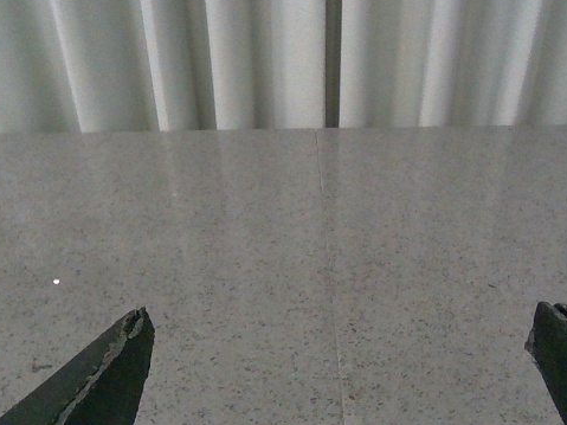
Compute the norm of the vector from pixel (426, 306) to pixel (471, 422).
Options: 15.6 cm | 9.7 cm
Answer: 9.7 cm
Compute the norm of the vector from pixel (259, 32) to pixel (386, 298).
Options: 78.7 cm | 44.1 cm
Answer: 44.1 cm
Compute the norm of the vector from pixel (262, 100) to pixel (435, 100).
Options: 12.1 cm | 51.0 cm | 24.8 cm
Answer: 24.8 cm
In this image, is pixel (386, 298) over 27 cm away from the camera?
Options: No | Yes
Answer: Yes
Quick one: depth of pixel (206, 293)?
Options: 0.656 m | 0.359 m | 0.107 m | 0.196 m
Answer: 0.359 m
